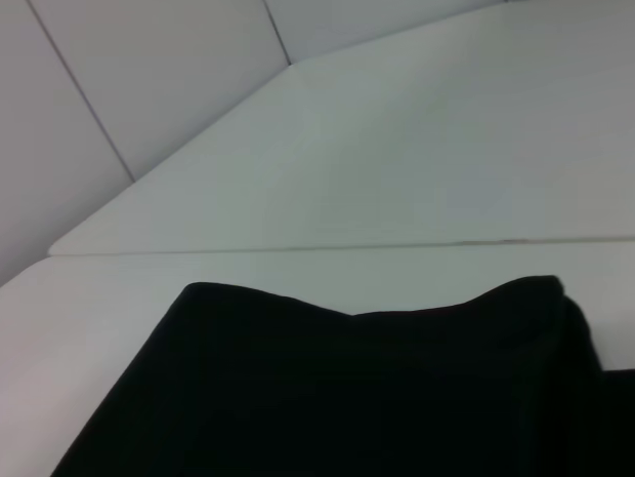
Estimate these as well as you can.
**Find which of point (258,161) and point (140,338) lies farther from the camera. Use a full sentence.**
Seen from the camera, of point (258,161) and point (140,338) the further one is point (258,161).

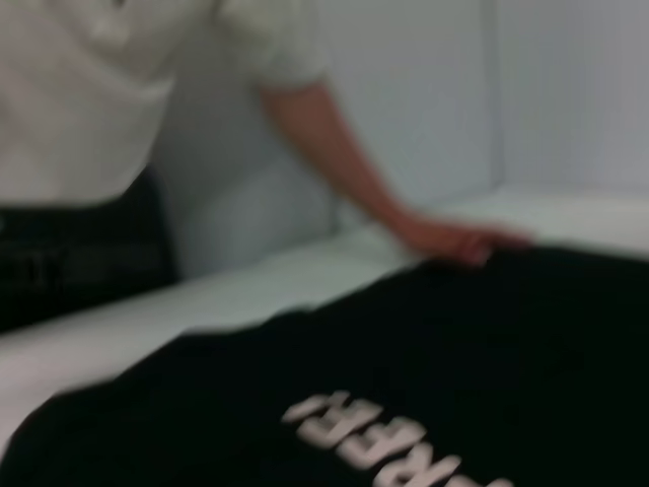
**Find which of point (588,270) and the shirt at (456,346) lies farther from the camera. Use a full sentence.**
Seen from the camera, of point (588,270) and the shirt at (456,346) the further one is point (588,270).

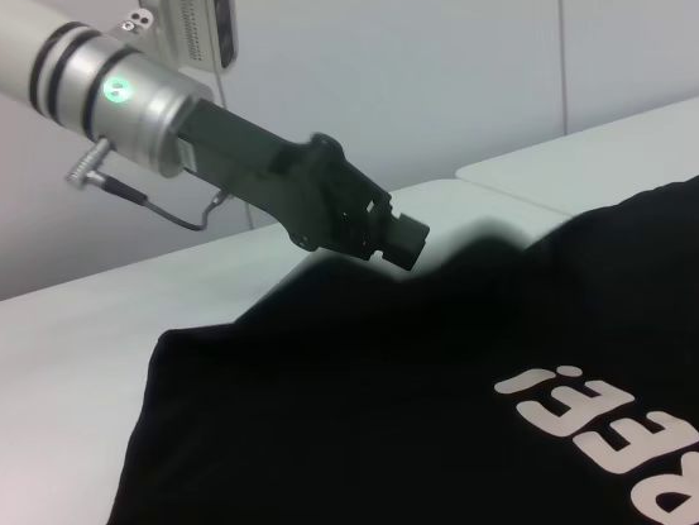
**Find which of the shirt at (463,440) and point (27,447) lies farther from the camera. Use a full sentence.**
Seen from the camera, of the shirt at (463,440) and point (27,447) the further one is point (27,447).

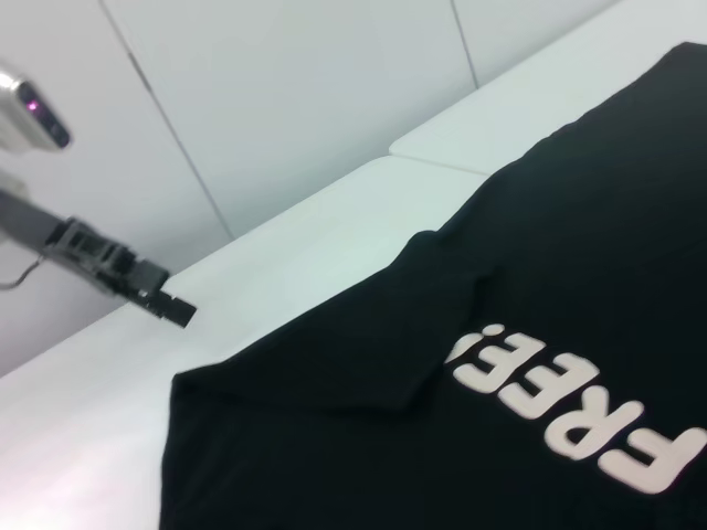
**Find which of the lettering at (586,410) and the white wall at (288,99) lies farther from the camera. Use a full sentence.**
Seen from the camera, of the lettering at (586,410) and the white wall at (288,99) the further one is the white wall.

